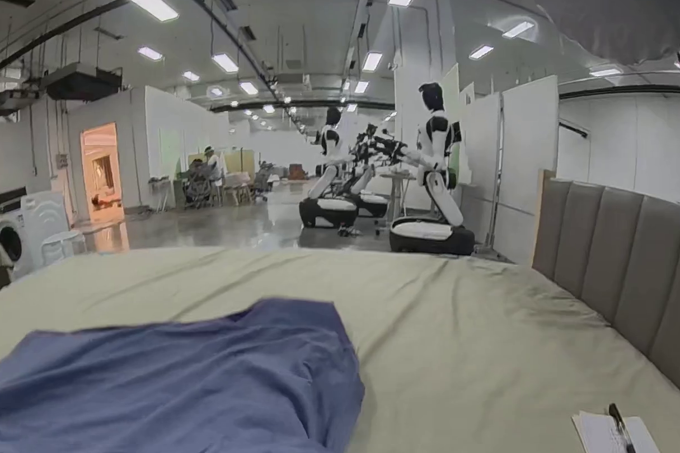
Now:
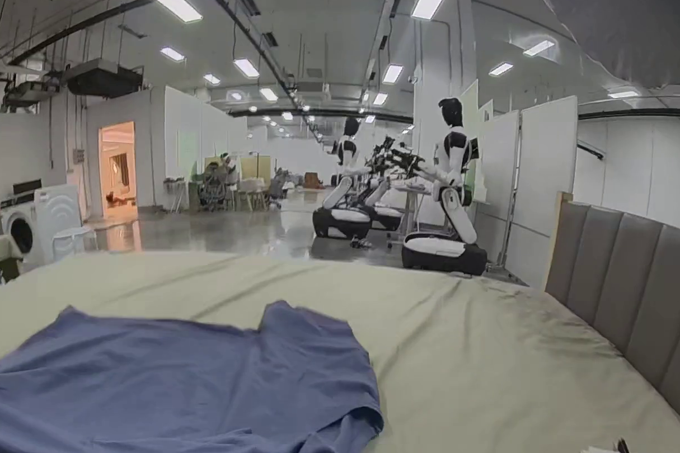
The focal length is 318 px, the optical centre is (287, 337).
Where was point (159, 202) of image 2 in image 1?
[145, 202]
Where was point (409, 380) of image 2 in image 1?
[399, 356]
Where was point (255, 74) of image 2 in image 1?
[234, 68]
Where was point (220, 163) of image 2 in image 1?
[204, 159]
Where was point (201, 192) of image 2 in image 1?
[186, 189]
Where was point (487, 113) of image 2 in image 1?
[468, 96]
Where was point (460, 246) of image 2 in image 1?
[447, 229]
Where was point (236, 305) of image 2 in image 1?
[226, 296]
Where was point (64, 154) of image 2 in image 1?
[47, 160]
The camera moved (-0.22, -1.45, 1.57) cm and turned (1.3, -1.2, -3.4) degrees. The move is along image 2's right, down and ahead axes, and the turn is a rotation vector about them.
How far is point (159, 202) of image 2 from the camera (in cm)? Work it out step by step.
In image 1: (145, 202)
Lens distortion: too large to triangulate
Estimated depth ≈ 674.4 cm
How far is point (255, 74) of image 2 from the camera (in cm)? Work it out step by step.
In image 1: (234, 68)
Lens distortion: too large to triangulate
Estimated depth ≈ 610.1 cm
